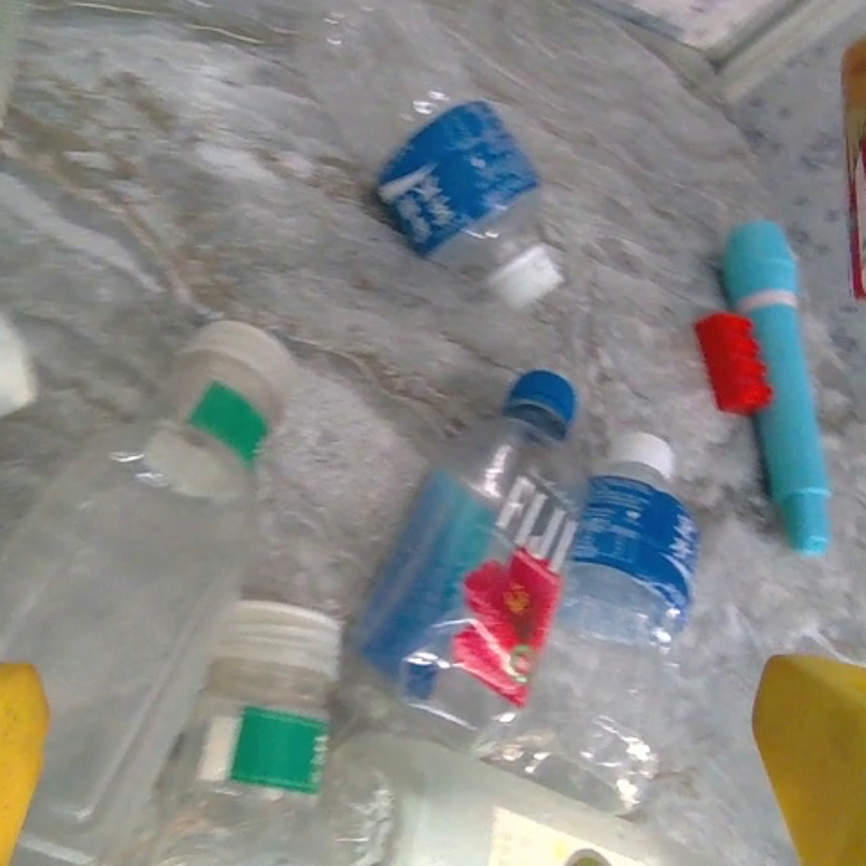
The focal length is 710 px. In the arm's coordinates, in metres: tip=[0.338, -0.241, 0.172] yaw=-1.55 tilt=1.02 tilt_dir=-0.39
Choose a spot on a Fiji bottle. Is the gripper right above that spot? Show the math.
Fiji bottle: at (477, 560)
Spot straight below the gripper: (170, 731)
Error right in the image ≈ 0.098 m
Error up in the image ≈ 0.057 m
Image right, in the arm's axes = (cos(yaw), sin(yaw)) = (cos(-1.55), sin(-1.55)) = (0.021, -1.000)
Image up, in the arm's axes = (-sin(yaw), cos(yaw)) = (1.000, 0.021)
Move = error right × image right + error up × image up = 0.098 × (0.021, -1.000) + 0.057 × (1.000, 0.021) = (0.059, -0.097) m
Goal = tip + move = (0.338, -0.241) + (0.059, -0.097) = (0.397, -0.338) m
Distance to move = √(0.059² + (-0.097)²) = 0.114 m
Lined up (within 0.02 m)? 0.114 ≥ 0.02, so no
